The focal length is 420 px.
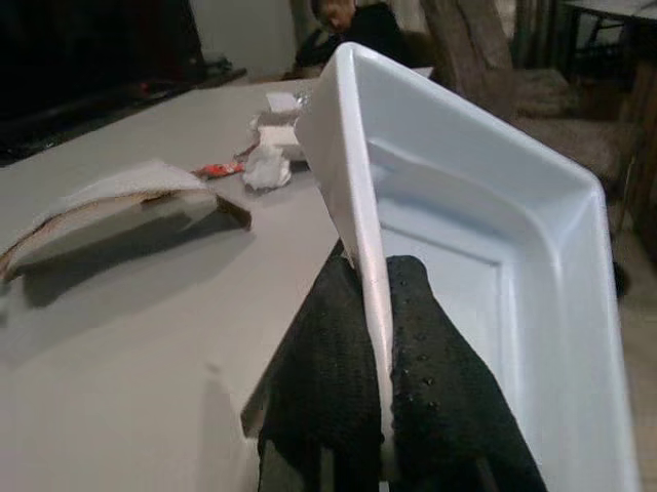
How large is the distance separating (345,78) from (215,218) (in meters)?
0.35

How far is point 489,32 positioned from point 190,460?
4.764 ft

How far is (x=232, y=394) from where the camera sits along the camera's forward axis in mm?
239

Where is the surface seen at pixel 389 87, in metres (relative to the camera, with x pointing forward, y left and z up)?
(0.112, -0.015, 0.042)

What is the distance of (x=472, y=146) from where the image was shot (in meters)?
0.13

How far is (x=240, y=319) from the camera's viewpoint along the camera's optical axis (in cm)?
29.3

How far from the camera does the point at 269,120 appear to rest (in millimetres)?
524

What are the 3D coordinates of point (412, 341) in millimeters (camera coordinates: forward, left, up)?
(64, -12, -15)

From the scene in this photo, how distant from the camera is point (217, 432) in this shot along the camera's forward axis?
0.22 meters

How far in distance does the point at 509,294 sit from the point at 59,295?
34.4cm

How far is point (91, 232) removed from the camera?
41.7 cm

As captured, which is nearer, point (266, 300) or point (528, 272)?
point (528, 272)

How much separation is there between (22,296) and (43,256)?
55 mm

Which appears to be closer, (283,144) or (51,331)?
(51,331)

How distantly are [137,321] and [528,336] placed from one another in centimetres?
26.5

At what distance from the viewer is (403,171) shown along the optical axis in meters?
0.12

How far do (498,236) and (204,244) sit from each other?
0.966 feet

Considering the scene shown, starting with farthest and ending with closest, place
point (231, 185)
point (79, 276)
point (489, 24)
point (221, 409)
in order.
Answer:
1. point (489, 24)
2. point (231, 185)
3. point (79, 276)
4. point (221, 409)

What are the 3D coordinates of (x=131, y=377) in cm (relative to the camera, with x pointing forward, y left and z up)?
(25.7, 12.4, -8.2)

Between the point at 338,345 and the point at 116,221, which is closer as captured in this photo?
the point at 338,345

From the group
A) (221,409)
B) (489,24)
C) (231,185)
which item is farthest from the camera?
(489,24)

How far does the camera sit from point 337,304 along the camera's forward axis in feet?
0.23

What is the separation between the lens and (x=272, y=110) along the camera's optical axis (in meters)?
0.56
